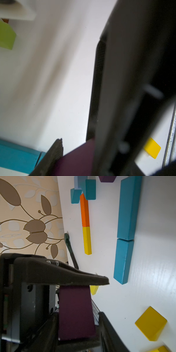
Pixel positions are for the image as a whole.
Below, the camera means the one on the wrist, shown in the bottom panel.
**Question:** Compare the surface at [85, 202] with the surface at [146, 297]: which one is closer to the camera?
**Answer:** the surface at [146, 297]

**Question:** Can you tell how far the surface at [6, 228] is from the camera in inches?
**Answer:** The depth is 20.6 inches.

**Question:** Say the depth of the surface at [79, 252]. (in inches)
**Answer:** Maybe 16.4 inches.

